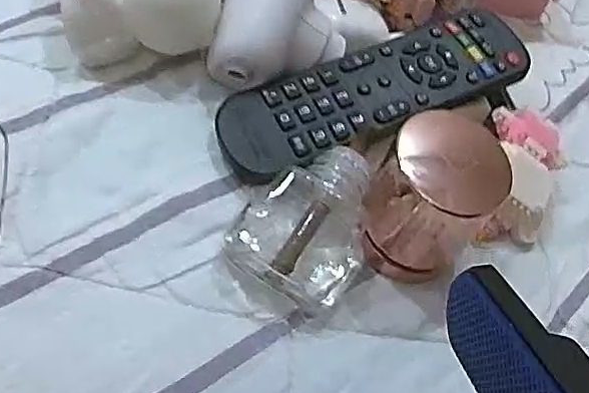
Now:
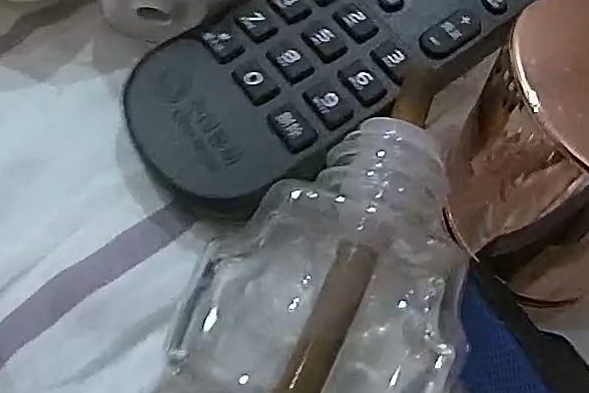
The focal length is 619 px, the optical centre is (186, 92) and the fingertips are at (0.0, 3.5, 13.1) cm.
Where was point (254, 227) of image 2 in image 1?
[271, 190]
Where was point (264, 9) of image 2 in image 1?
[296, 83]
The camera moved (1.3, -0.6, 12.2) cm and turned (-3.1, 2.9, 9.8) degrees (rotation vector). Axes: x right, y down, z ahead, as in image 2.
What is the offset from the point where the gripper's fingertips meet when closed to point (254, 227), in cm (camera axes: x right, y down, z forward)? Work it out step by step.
Same point in image 1: (271, 190)
Lens distortion: small
With the camera's turn undone = (271, 190) rotated by (3.1, -2.9, -9.8) degrees = (251, 143)
Shift in y = 143 - 227 = -84 px
Pixels from centre = 143 - 92 = 51 px
Depth = (focal length × move down - pixels from centre × move ahead) / shift = (619 × (-0.6) - 51 × 12.2) / (-84) = (-371.4 - 622.2) / (-84) = -993.6 / (-84) = 11.8 cm
Right of the camera = (x - centre x) × depth / focal length = (254 - 186) × 11.8 / 619 = 1.3 cm
Down from the camera = (y - centre y) × depth / focal length = (227 - 92) × 11.8 / 619 = 2.6 cm
From the fingertips = (right, down, depth) - fingertips = (1.3, 2.6, 11.8) - (0.0, 3.5, 13.1) = (1.3, -0.9, -1.3) cm
Between the fingers? maybe
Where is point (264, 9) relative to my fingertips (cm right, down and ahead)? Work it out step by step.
Same point in image 1: (296, 83)
Lens distortion: small
With the camera's turn undone = (296, 83) rotated by (3.1, -2.9, -9.8) degrees = (258, 34)
Shift in y = 34 - 9 = 25 px
Pixels from centre = 34 - 92 = -58 px
Depth = (focal length × move down - pixels from centre × move ahead) / shift = (619 × (-0.6) - (-58) × 12.2) / 25 = (-371.4 - (-707.6)) / 25 = 336.2 / 25 = 13.4 cm
Right of the camera = (x - centre x) × depth / focal length = (264 - 186) × 13.4 / 619 = 1.7 cm
Down from the camera = (y - centre y) × depth / focal length = (9 - 92) × 13.4 / 619 = -1.8 cm
From the fingertips = (right, down, depth) - fingertips = (1.7, -1.8, 13.4) - (0.0, 3.5, 13.1) = (1.7, -5.3, 0.3) cm
Between the fingers? no
